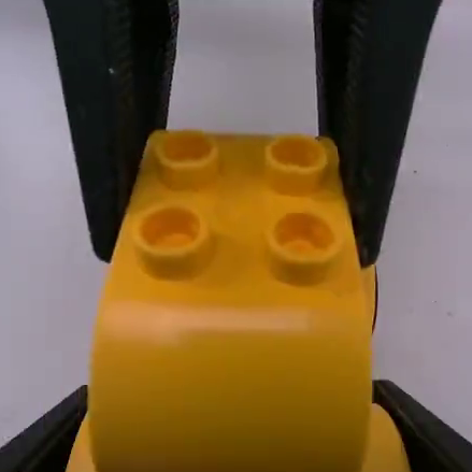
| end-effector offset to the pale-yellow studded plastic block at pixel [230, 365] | 0 cm to the left, then 4 cm up, then 3 cm back |
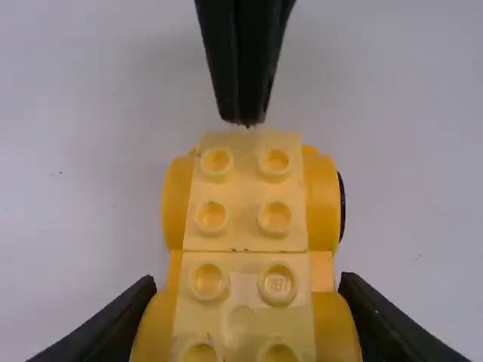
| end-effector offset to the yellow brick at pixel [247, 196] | 0 cm to the left, then 4 cm up, then 0 cm back |
